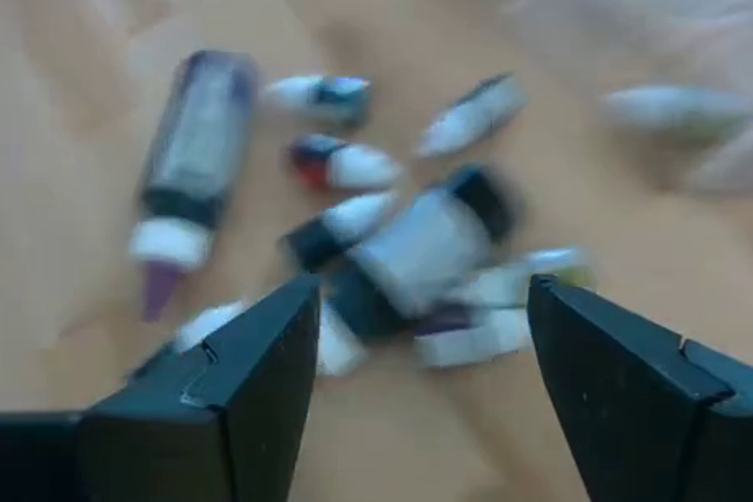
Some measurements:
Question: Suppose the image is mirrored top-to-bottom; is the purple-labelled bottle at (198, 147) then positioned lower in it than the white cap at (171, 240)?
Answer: Yes

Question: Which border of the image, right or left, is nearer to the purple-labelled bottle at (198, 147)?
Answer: Left

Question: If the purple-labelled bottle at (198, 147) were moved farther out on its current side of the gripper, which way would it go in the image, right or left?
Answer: Left

